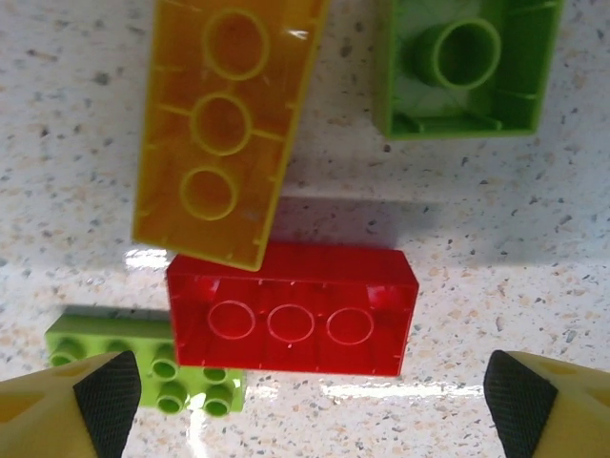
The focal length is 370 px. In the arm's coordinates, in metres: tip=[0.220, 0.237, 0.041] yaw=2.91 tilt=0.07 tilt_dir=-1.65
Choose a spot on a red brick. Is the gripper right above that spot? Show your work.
Red brick: pixel (291, 320)
Spot straight below the gripper: (312, 342)
Gap right in the picture: about -0.005 m
Gap up in the picture: about 0.008 m
Picture right, in the arm's axes = (cos(yaw), sin(yaw)) = (cos(2.91), sin(2.91)) = (-0.973, 0.230)
Picture up, in the arm's axes = (-sin(yaw), cos(yaw)) = (-0.230, -0.973)
Move = gap right * picture right + gap up * picture up = -0.005 * (-0.973, 0.230) + 0.008 * (-0.230, -0.973) = (0.003, -0.009) m
New position = tip + move = (0.220, 0.237) + (0.003, -0.009) = (0.223, 0.228) m
Distance to move = sqrt(0.003^2 + (-0.009)^2) = 0.009 m
Lined up (within 0.02 m)? 0.009 < 0.02, so yes
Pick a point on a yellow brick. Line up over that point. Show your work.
Yellow brick: pixel (224, 125)
Spot straight below the gripper: (312, 342)
Gap right in the picture: about -0.019 m
Gap up in the picture: about 0.058 m
Picture right, in the arm's axes = (cos(yaw), sin(yaw)) = (cos(2.91), sin(2.91)) = (-0.973, 0.230)
Picture up, in the arm's axes = (-sin(yaw), cos(yaw)) = (-0.230, -0.973)
Move = gap right * picture right + gap up * picture up = -0.019 * (-0.973, 0.230) + 0.058 * (-0.230, -0.973) = (0.005, -0.061) m
New position = tip + move = (0.220, 0.237) + (0.005, -0.061) = (0.225, 0.176) m
Distance to move = sqrt(0.005^2 + (-0.061)^2) = 0.061 m
Lined up before the move (within 0.02 m)? 0.061 >= 0.02, so no
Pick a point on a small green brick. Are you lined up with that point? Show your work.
Small green brick: pixel (467, 67)
Spot straight below the gripper: (312, 342)
Gap right in the picture: about 0.035 m
Gap up in the picture: about 0.070 m
Picture right, in the arm's axes = (cos(yaw), sin(yaw)) = (cos(2.91), sin(2.91)) = (-0.973, 0.230)
Picture up, in the arm's axes = (-sin(yaw), cos(yaw)) = (-0.230, -0.973)
Move = gap right * picture right + gap up * picture up = 0.035 * (-0.973, 0.230) + 0.070 * (-0.230, -0.973) = (-0.050, -0.060) m
New position = tip + move = (0.220, 0.237) + (-0.050, -0.060) = (0.170, 0.177) m
Distance to move = sqrt((-0.050)^2 + (-0.060)^2) = 0.078 m
Lined up (within 0.02 m)? 0.078 >= 0.02, so no
